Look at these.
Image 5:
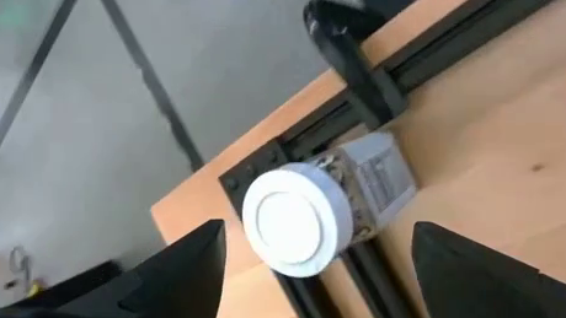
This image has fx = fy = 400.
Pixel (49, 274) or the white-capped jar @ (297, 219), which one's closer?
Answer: the white-capped jar @ (297, 219)
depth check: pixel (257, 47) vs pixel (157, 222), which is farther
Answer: pixel (257, 47)
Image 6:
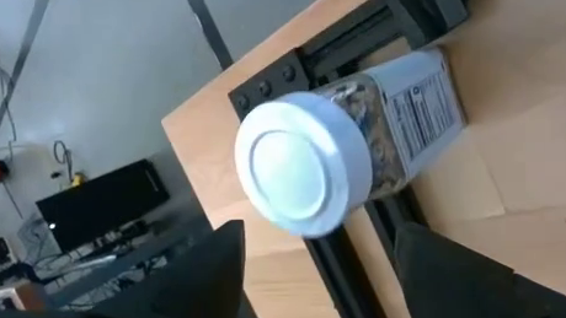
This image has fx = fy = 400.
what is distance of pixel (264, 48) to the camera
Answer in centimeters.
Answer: about 24 cm
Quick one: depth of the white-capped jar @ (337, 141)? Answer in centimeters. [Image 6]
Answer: about 11 cm
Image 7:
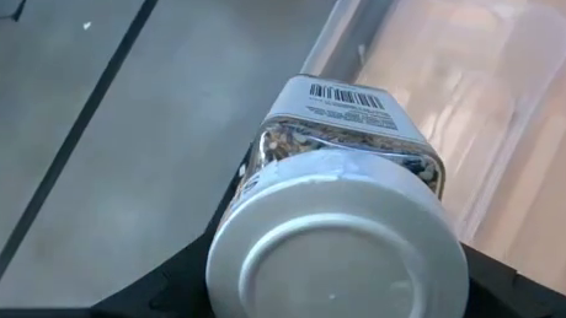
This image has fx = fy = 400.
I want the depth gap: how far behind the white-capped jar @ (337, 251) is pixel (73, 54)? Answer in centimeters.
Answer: about 162 cm
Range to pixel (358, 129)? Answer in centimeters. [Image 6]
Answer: about 12 cm
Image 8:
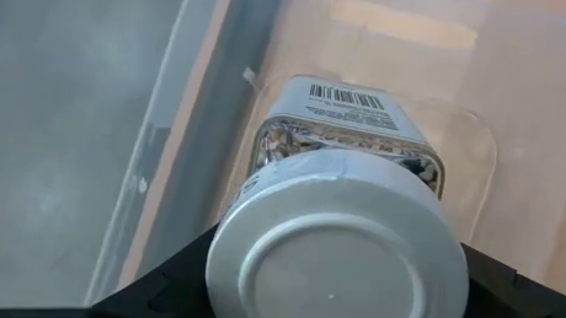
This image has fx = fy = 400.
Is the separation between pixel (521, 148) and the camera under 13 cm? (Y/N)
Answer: N
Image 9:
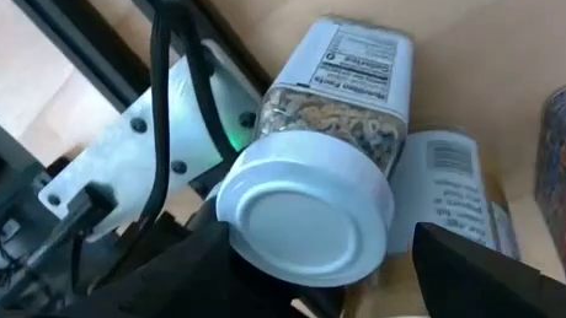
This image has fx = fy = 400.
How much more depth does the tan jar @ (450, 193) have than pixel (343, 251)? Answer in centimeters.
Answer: about 4 cm
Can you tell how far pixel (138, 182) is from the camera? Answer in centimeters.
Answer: about 23 cm
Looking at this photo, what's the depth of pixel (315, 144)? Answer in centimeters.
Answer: about 9 cm
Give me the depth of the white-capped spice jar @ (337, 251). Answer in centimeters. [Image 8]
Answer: about 6 cm
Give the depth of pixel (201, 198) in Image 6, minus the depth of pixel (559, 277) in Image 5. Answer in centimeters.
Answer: 13 cm
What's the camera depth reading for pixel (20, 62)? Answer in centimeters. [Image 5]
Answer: about 202 cm
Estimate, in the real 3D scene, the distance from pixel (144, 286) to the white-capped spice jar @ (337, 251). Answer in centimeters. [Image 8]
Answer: about 3 cm
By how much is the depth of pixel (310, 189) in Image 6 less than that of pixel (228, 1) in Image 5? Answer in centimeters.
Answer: 114 cm
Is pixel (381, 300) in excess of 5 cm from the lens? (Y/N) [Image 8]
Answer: Y
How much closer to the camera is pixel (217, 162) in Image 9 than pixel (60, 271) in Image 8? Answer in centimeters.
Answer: 91 cm
